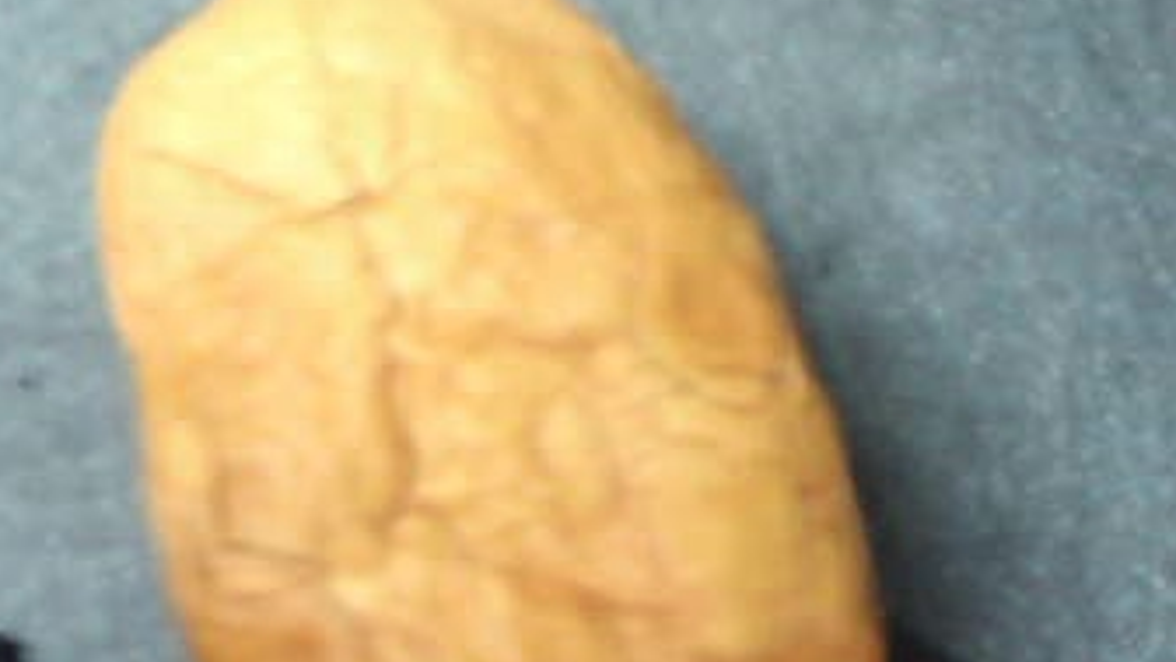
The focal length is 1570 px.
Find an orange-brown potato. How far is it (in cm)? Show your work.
Position in the image: (498, 520)
Edge pixels: (183, 616), (837, 432)
Size in pixels = sqrt((837 - 183)**2 + (616 - 432)**2) = 679 px
Actual size ~ 4.7 cm
Depth = focal length * actual size / size in pixels = 1570 * 4.7 / 679 = 10.9 cm
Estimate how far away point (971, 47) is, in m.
0.164
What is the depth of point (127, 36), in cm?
17.1
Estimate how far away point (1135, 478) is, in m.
0.150
